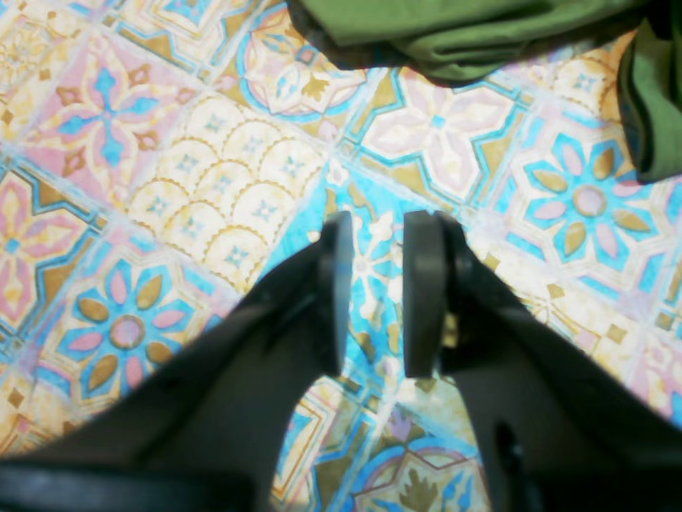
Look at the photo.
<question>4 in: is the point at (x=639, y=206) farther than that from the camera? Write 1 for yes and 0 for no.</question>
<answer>1</answer>
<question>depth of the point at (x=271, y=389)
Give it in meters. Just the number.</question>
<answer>0.081</answer>
